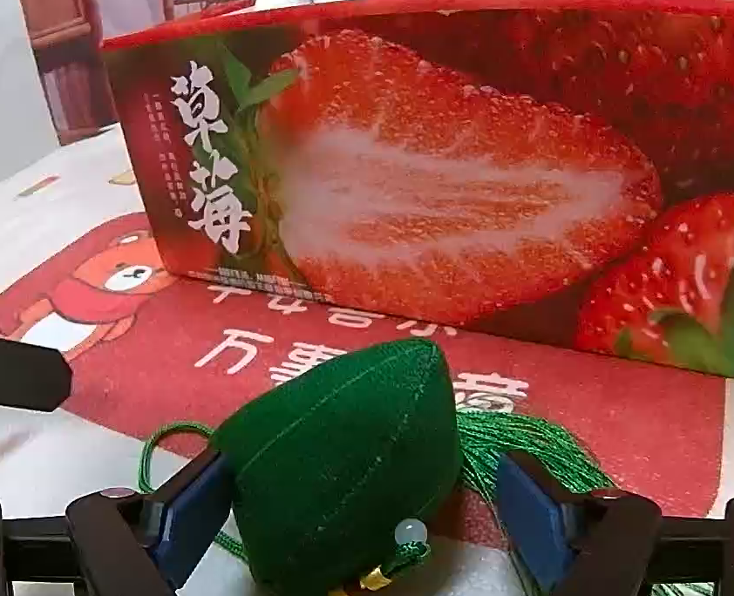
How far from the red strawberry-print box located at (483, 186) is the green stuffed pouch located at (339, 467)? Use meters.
~0.132 m
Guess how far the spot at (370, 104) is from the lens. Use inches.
~9.0 in
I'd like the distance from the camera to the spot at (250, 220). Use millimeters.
~294 mm
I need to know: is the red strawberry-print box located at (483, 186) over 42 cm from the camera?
Nope
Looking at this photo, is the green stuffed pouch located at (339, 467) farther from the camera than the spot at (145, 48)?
Nope
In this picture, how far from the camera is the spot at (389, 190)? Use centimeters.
~24.6 cm
